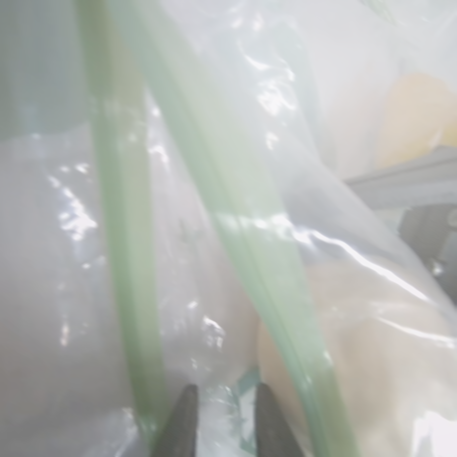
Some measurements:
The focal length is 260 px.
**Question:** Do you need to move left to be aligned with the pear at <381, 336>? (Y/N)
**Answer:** N

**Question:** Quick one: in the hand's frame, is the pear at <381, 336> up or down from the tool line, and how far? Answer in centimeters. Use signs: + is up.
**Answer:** +2.6

